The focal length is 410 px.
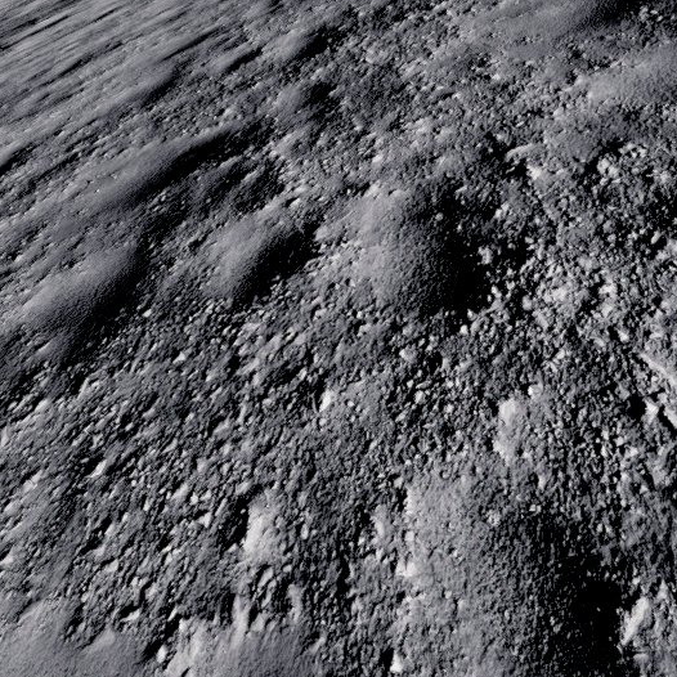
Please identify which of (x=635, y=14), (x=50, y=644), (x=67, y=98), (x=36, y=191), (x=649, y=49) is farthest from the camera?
(x=67, y=98)

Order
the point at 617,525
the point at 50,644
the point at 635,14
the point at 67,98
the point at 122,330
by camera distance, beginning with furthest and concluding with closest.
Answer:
the point at 67,98
the point at 635,14
the point at 122,330
the point at 50,644
the point at 617,525

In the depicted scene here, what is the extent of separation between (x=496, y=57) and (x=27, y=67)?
10386mm

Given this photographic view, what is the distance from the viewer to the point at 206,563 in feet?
5.01

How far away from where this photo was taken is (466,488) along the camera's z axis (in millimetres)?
1440

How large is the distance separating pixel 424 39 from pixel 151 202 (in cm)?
306

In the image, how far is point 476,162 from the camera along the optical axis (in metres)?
2.52

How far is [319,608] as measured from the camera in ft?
4.43

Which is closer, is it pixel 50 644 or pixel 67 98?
pixel 50 644

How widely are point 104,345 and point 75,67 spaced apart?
8038 mm

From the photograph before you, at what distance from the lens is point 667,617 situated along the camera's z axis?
1122 mm

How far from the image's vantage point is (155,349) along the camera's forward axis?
229 centimetres

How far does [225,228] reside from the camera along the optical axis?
2.84 m

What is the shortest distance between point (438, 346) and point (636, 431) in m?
0.76

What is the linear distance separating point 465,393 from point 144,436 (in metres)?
1.46

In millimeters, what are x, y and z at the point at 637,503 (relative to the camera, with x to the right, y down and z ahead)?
(924, 509, 1285)

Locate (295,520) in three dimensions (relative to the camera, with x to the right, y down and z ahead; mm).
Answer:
(-158, 663, 1532)

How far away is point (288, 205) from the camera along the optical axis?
280 cm

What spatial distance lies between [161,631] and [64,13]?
682 inches

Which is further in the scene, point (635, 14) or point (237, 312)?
point (635, 14)

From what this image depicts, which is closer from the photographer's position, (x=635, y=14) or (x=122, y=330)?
(x=122, y=330)

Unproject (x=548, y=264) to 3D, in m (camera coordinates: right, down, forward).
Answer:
(0.99, -0.35, 1.91)

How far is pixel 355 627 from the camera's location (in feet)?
4.24
